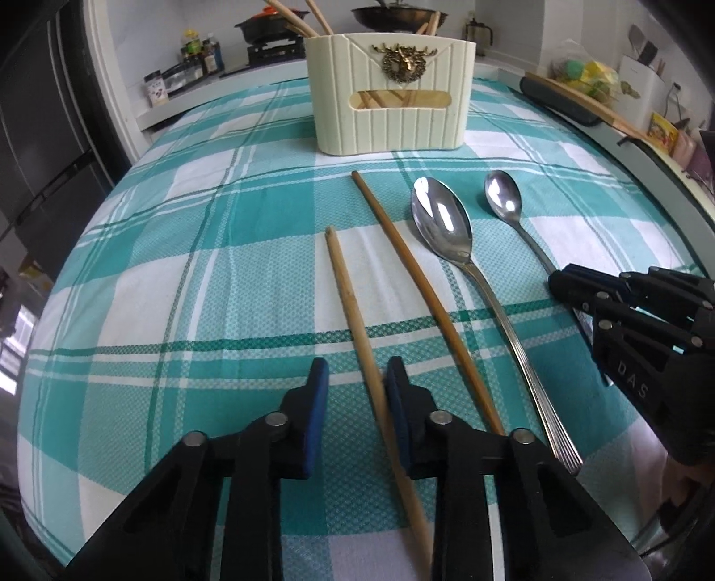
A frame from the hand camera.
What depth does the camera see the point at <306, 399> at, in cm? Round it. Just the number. 9
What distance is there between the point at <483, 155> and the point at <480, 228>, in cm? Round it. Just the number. 13
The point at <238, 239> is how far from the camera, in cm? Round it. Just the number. 19
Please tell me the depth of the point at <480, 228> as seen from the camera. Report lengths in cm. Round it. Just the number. 18
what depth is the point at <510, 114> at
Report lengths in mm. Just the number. 346
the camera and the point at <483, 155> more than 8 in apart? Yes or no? Yes
